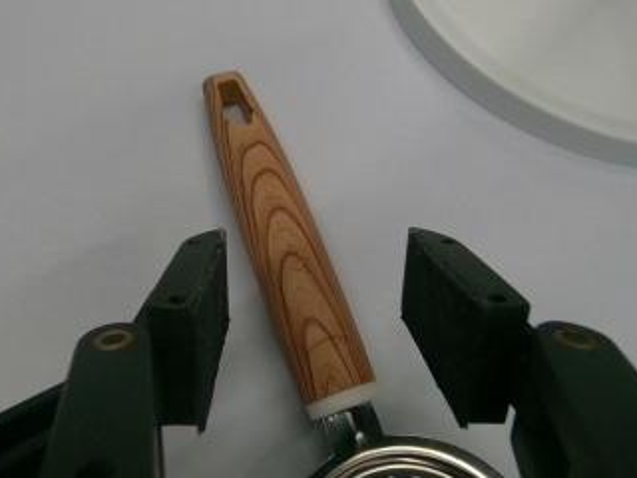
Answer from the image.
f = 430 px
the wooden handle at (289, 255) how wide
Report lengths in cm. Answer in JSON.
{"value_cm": 2.6}
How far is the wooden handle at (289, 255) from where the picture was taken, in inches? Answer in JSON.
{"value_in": 5.9}
